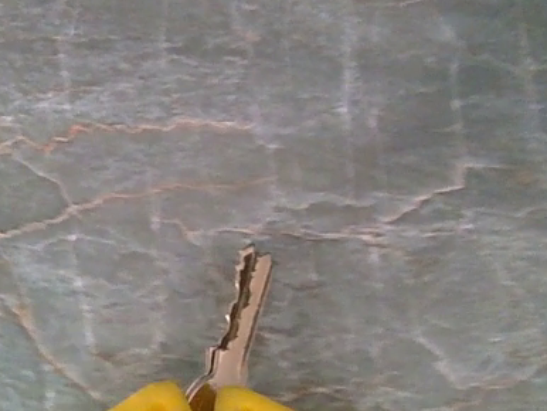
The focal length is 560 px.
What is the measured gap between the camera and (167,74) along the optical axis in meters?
0.11

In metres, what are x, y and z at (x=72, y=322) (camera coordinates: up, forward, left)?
(-0.023, 0.103, 0.039)

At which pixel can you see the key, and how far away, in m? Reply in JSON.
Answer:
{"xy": [243, 309], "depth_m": 0.105}

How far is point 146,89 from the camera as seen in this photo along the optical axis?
11.0 centimetres

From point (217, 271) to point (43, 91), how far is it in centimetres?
5.1

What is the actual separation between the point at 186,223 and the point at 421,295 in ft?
0.15

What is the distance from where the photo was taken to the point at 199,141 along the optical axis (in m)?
0.11

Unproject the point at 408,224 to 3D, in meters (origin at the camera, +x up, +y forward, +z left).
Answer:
(-0.004, 0.109, -0.025)

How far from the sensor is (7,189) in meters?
0.10

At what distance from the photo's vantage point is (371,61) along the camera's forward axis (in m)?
0.11

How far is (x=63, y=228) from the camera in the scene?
105mm

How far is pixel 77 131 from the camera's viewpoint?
0.11 m

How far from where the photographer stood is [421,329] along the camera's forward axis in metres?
0.11

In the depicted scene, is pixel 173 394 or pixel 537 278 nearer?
pixel 173 394

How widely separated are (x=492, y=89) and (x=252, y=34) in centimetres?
4.8

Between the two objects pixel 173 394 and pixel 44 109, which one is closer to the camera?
pixel 173 394

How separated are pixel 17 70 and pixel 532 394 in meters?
0.12
